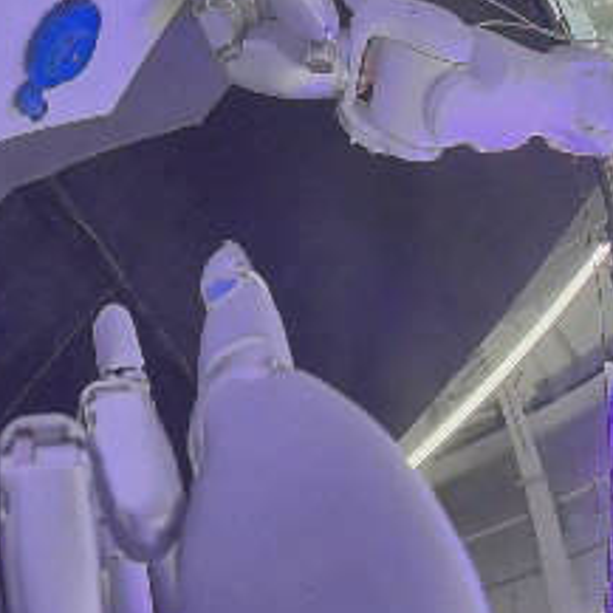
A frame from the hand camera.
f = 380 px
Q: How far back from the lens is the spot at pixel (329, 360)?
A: Maybe 1239 mm.
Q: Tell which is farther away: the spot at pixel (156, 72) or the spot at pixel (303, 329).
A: The spot at pixel (303, 329), by depth.
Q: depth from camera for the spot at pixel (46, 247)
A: 728 mm or so.
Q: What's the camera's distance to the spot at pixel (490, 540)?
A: That's 2495 mm.
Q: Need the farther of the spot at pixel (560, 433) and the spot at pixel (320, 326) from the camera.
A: I think the spot at pixel (560, 433).
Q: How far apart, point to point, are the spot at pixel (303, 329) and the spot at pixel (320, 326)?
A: 55 mm or so.
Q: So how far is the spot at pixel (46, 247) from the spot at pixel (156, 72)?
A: I get 521 mm.
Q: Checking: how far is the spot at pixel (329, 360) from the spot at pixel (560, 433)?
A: The distance is about 2493 mm.
